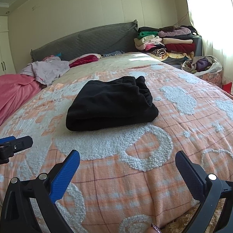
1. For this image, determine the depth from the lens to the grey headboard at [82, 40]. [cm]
About 178.0 cm
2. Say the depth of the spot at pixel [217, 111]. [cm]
About 23.2 cm
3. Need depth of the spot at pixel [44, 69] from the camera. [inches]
About 36.7 in
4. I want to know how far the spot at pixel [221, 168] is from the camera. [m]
About 0.128 m
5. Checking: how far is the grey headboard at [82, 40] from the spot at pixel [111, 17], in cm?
About 75.1 cm
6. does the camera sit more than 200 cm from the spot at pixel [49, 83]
No
